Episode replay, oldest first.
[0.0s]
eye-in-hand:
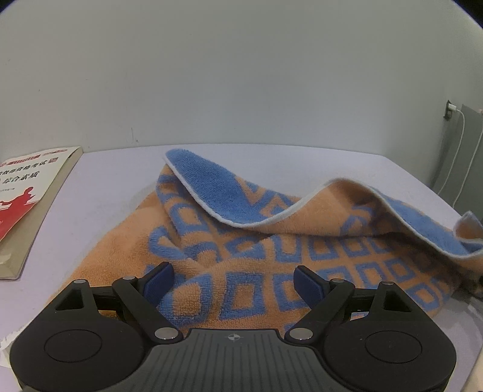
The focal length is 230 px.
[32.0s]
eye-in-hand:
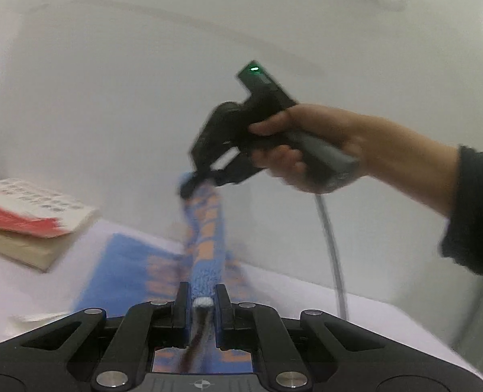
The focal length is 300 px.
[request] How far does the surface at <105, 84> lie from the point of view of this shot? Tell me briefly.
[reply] Estimated at 18.7 inches.
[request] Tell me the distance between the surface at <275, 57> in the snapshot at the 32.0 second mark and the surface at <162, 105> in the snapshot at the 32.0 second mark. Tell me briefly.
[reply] Somewhere around 8.8 inches.
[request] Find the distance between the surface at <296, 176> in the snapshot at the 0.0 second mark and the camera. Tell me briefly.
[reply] It's 12.6 inches away.
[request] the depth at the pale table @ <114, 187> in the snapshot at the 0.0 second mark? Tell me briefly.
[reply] It's 9.4 inches away.
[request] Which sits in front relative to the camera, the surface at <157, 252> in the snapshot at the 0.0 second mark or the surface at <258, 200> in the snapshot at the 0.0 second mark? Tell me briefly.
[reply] The surface at <157, 252> in the snapshot at the 0.0 second mark, I think.
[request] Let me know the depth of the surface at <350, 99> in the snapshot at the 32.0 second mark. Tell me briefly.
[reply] That's 21.7 inches.
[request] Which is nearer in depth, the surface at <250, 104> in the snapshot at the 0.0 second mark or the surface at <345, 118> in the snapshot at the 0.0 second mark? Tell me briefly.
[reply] The surface at <250, 104> in the snapshot at the 0.0 second mark is nearer.
